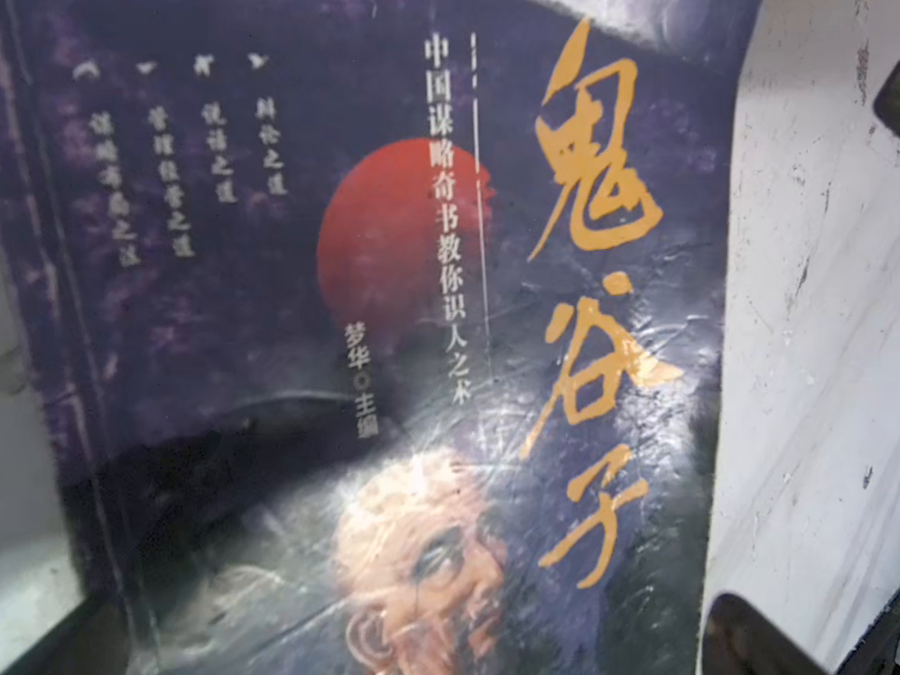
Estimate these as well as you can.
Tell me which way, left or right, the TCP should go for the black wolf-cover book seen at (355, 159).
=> left
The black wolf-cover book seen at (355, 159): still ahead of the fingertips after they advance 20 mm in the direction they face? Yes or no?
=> yes
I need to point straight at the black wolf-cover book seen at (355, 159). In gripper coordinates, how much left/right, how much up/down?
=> 10 mm to the left, then 58 mm up
